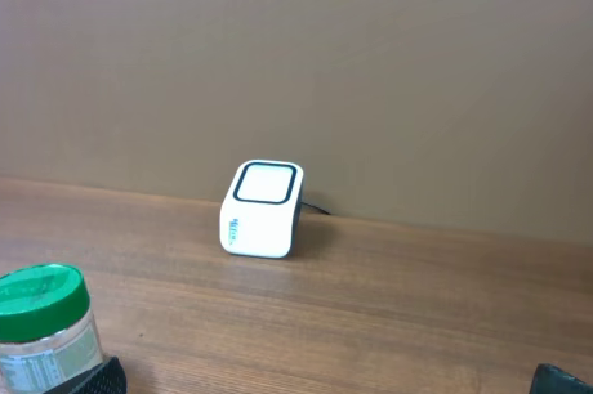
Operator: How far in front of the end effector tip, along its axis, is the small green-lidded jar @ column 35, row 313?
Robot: 14.6 cm
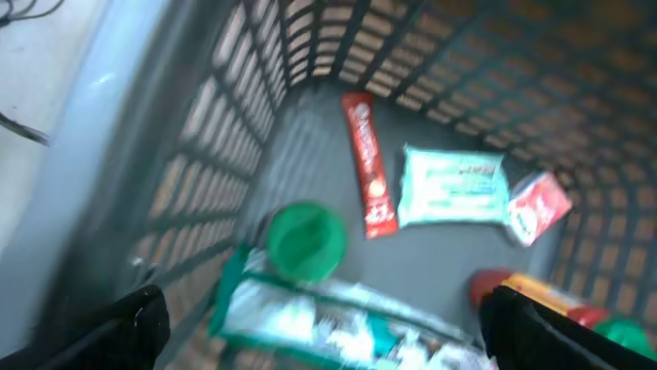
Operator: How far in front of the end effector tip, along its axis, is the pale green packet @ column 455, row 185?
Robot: 25.0 cm
